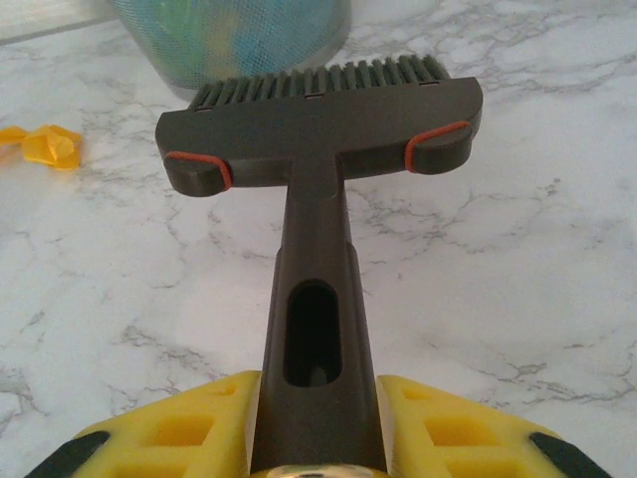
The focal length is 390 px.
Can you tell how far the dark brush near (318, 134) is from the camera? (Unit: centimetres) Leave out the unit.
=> 15.3
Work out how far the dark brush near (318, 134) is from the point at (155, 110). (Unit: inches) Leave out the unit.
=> 12.2
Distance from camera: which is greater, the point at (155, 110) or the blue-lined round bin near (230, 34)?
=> point at (155, 110)
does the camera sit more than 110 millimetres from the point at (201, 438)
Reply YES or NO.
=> NO.
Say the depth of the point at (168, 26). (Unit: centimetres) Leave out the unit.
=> 32.6
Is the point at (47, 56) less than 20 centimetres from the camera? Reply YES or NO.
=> NO.
